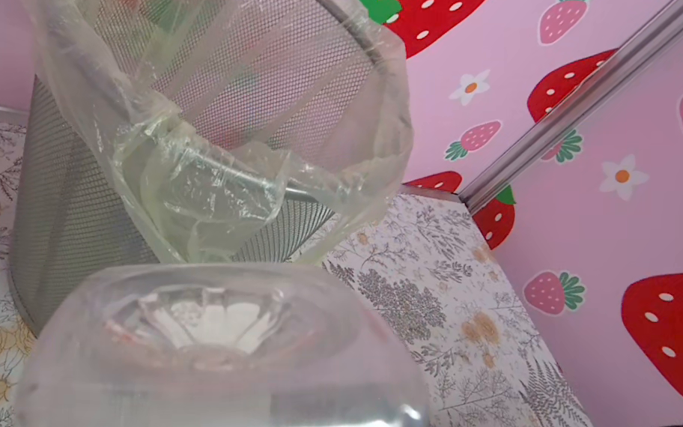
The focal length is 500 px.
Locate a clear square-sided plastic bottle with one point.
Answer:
[216,412]

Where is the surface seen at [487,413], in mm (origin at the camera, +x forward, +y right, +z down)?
(693, 167, 227)

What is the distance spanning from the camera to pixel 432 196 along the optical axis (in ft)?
3.08

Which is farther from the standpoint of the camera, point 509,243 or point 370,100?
point 509,243

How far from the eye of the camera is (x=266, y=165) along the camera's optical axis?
0.23 meters

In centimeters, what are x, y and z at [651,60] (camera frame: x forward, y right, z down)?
(84.9, 43.2, -21.3)

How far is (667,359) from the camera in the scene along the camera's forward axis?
0.81 meters

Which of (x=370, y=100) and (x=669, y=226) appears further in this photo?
(x=669, y=226)

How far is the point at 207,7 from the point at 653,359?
29.71 inches

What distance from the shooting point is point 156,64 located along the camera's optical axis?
43.7 centimetres

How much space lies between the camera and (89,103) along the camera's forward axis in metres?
0.21

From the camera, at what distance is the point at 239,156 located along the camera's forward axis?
9.12 inches

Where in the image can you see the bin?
(195,86)

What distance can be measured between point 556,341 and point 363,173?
0.76 m

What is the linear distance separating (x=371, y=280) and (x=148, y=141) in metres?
0.52

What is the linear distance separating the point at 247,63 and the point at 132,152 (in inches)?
10.32

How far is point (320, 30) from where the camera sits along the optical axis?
0.42 metres

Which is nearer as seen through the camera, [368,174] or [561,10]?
[368,174]

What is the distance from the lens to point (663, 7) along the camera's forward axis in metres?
0.82
